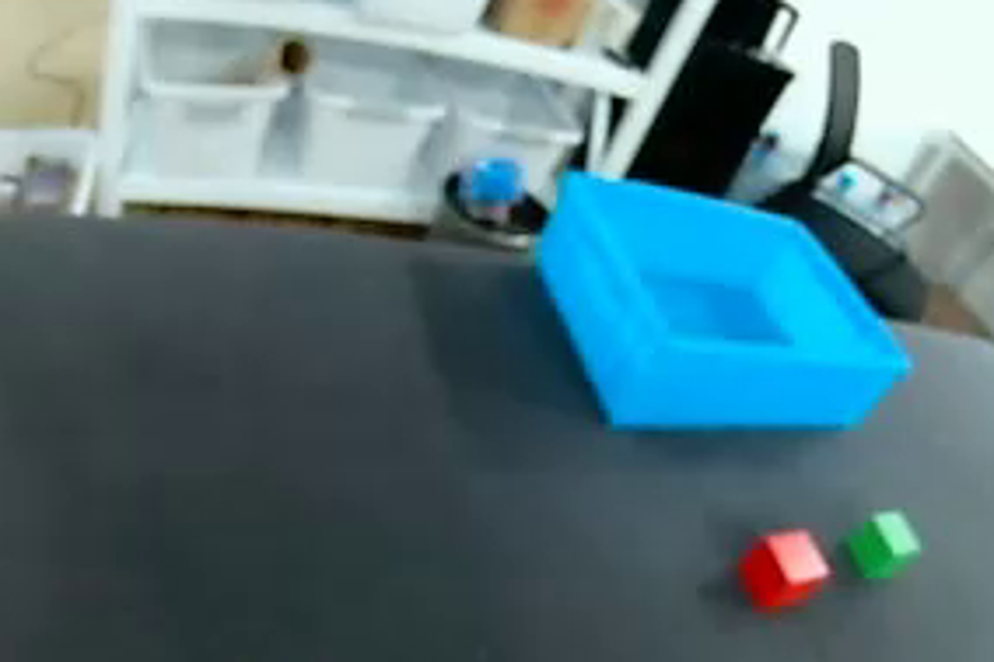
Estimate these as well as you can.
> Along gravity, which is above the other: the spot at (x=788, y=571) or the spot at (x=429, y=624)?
The spot at (x=788, y=571) is higher.
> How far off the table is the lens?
It's 269 mm up.
